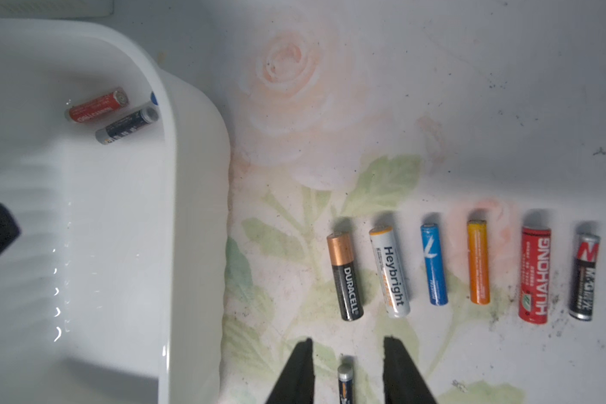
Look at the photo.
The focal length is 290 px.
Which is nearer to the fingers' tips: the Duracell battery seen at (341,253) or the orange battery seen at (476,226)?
The Duracell battery
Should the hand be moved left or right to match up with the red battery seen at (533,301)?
Right
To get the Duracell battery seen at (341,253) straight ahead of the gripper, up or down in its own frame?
Down
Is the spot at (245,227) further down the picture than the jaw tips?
No
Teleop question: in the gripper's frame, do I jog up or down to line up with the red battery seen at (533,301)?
Down
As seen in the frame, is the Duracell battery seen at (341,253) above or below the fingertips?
Above
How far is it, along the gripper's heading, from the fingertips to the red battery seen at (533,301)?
5.0 centimetres
